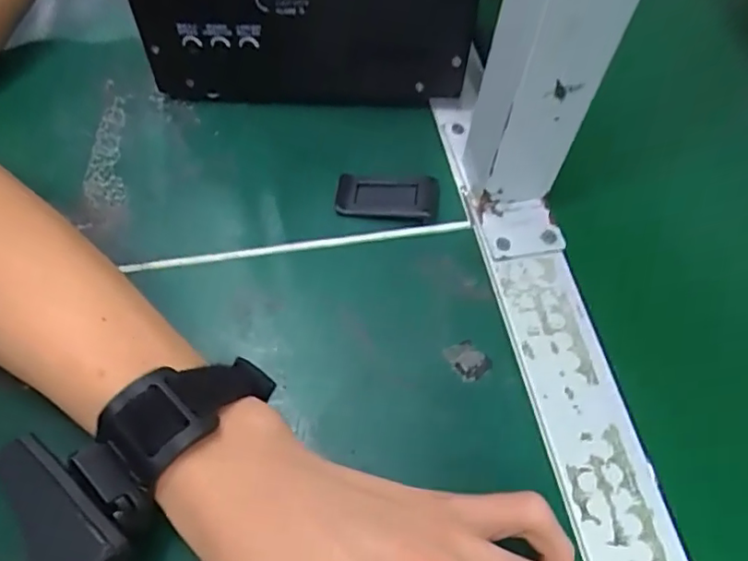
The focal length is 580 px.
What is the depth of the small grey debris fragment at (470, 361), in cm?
27.4
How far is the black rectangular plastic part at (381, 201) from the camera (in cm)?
31.6
